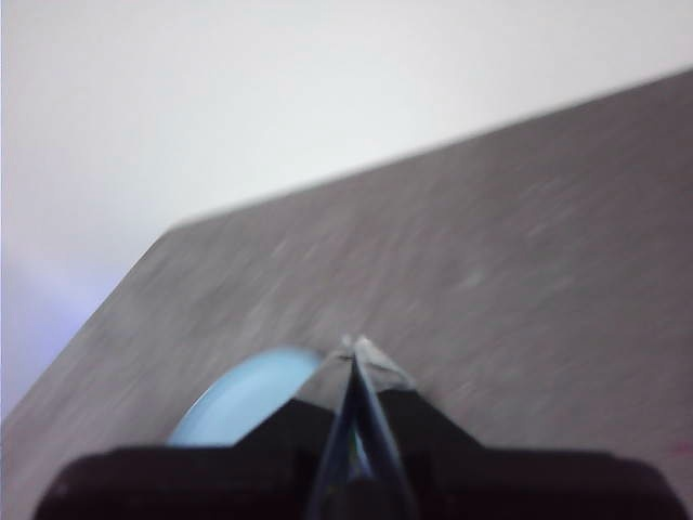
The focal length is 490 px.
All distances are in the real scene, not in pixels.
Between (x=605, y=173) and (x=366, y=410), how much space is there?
0.536m

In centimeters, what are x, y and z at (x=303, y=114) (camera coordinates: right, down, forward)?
(-8.9, -25.0, 84.5)

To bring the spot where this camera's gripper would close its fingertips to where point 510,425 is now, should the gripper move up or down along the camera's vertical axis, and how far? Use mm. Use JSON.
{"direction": "down", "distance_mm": 104}

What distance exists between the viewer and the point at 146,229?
3.828ft

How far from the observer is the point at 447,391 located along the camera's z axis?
0.431 metres

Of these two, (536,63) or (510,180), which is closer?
(510,180)

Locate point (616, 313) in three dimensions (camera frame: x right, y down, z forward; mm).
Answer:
(218, 46, 409)

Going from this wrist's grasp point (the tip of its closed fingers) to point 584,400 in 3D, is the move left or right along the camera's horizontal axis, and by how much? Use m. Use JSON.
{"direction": "right", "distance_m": 0.172}

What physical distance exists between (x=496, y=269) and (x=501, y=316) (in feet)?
0.225

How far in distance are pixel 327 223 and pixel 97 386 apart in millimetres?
423

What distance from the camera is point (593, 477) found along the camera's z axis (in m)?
0.055

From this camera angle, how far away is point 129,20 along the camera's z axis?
0.814m

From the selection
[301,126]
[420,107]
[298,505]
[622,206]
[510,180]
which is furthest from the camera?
[301,126]

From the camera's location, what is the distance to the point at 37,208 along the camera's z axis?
4.019 ft

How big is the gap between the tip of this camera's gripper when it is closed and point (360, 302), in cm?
45.2

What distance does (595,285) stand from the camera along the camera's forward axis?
44.0 cm

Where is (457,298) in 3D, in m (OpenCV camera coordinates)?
(0.107, 0.042, 0.511)

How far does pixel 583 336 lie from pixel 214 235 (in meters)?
0.737

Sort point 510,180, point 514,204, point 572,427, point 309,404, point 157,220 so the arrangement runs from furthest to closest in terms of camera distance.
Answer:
point 157,220, point 510,180, point 514,204, point 572,427, point 309,404

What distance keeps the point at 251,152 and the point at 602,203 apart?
0.635m

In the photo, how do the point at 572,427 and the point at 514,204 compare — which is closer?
the point at 572,427

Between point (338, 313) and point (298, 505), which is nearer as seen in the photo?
point (298, 505)

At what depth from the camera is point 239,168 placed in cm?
96.7

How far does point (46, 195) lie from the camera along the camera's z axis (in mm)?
1178

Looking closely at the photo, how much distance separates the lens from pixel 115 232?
1206mm

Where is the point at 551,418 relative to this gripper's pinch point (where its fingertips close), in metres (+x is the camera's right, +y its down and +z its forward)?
(0.148, 0.095, 0.236)

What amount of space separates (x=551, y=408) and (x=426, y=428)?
33.2 centimetres
